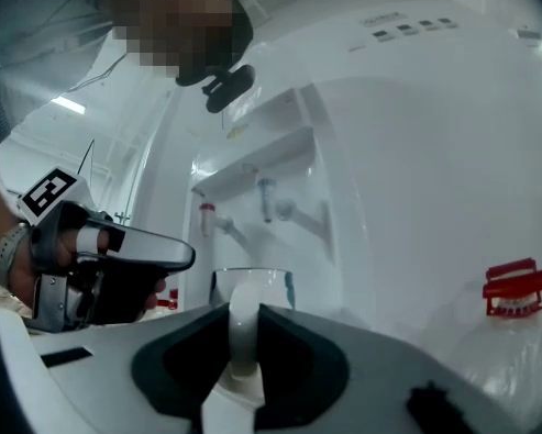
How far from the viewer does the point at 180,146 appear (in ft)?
2.657

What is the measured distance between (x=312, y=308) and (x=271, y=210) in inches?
4.49

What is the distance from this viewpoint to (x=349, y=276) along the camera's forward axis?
153 millimetres

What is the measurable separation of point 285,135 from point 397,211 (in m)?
0.158

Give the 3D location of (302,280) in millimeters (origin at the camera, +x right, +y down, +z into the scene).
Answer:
(37, 71, 180)

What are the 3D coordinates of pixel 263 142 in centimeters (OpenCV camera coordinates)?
(-0.9, -10.5, 22.3)

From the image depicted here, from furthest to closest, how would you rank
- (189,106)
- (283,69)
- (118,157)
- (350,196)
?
1. (118,157)
2. (189,106)
3. (283,69)
4. (350,196)

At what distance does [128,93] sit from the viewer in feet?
6.033

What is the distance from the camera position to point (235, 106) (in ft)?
1.320

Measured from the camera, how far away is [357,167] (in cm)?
19.5

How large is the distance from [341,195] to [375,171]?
0.204ft

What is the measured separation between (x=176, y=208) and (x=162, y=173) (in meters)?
0.192

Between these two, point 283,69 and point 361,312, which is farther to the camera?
point 283,69

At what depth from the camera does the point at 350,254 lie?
157mm

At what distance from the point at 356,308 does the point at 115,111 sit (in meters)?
4.018

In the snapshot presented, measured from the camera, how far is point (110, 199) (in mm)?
2730

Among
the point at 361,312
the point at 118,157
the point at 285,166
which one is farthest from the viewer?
the point at 118,157

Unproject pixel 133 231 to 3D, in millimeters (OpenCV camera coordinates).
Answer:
(-112, 12, 108)

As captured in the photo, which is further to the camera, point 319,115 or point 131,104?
point 131,104

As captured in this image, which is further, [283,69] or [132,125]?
[132,125]

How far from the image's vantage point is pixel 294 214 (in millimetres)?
208

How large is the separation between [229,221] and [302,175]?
133 mm

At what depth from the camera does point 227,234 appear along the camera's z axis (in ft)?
0.854
